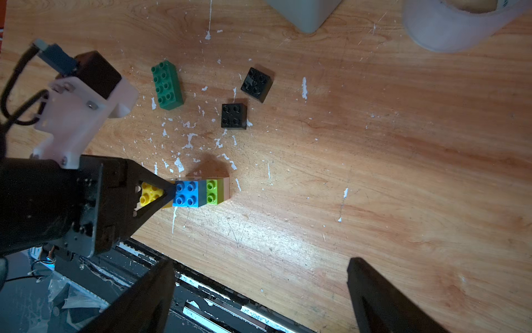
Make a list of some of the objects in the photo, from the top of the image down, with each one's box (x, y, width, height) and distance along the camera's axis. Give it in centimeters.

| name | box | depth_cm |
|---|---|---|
| translucent tape roll | [402, 0, 130, 52] | 18.9 |
| lime green toy brick | [151, 60, 33, 50] | 29.5 |
| black toy brick | [241, 67, 32, 36] | 25.4 |
| black toy brick | [221, 103, 26, 27] | 26.3 |
| lime green toy brick | [206, 178, 18, 27] | 24.9 |
| yellow toy brick | [139, 182, 24, 25] | 21.4 |

